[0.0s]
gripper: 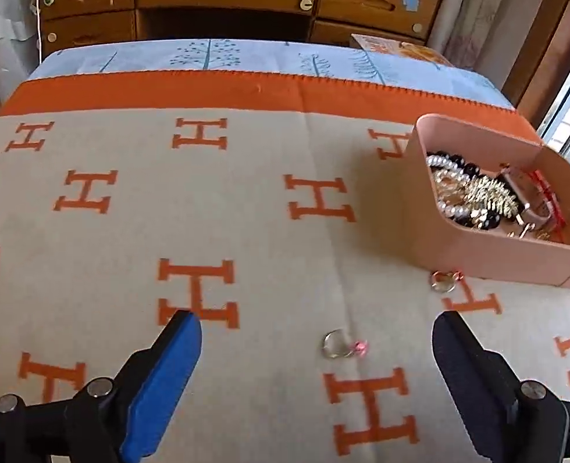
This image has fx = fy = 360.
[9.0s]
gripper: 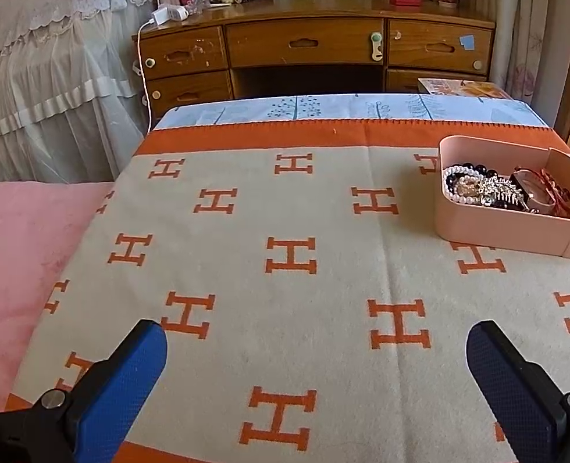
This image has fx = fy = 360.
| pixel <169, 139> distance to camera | 20.8 inches |
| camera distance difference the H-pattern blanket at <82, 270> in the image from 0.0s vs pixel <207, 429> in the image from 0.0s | 1.8 inches |
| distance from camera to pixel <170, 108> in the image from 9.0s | 47.7 inches |
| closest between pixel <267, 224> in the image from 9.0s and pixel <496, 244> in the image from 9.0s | pixel <496, 244> in the image from 9.0s |
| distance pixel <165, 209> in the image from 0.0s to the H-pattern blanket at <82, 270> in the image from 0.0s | 2.8 inches |
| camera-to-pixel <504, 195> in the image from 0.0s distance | 9.9 inches |
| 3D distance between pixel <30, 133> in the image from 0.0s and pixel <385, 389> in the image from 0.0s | 14.3 inches |
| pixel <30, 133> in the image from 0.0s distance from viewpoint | 10.7 inches |
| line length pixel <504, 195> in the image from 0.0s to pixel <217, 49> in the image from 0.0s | 14.5 inches |
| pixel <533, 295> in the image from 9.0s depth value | 10.1 inches |
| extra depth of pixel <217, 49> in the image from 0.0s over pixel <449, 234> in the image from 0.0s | 8.2 inches |
